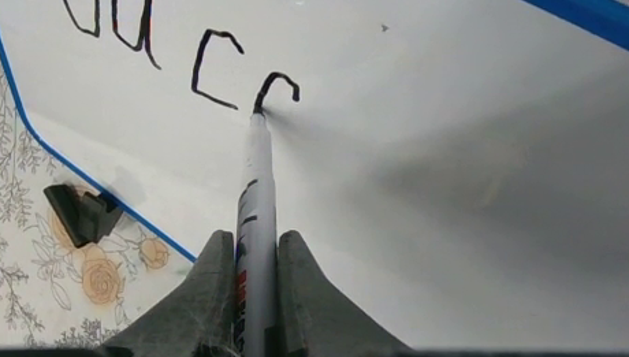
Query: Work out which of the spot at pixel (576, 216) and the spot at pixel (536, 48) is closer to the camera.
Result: the spot at pixel (536, 48)
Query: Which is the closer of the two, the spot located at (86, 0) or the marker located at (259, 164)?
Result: the marker
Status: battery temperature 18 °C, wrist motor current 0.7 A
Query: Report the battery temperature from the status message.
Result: 18 °C
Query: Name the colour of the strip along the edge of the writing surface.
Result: Blue
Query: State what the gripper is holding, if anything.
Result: A marker pen
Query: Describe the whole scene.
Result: A gripper is using a marker to make black strokes on a white surface with a blue edge. Beyond the edge on the left is a floral-patterned surface with a small black object on it. A soft shadow falls across the right side of the white surface.
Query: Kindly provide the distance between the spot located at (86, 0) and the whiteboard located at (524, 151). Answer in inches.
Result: ~6.2 inches
